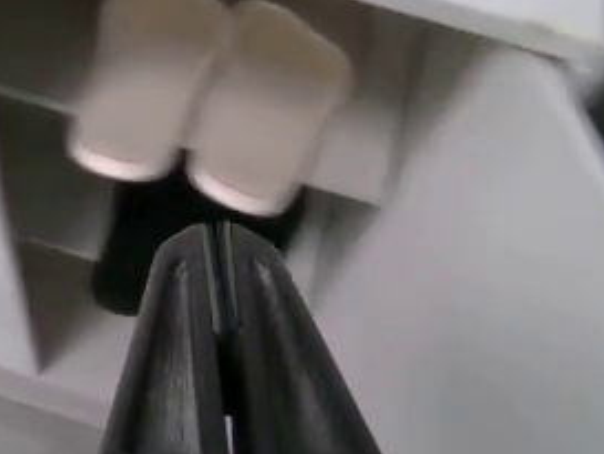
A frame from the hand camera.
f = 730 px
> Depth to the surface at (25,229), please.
66.5 cm
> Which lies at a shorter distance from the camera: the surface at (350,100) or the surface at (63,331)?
the surface at (350,100)
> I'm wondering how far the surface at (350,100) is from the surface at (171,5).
14.5 cm
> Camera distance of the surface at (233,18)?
52.3 cm
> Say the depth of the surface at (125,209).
69.5 cm
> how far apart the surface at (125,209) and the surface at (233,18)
24.7 cm
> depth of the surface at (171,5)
52.6 cm
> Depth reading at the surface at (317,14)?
55.2 cm
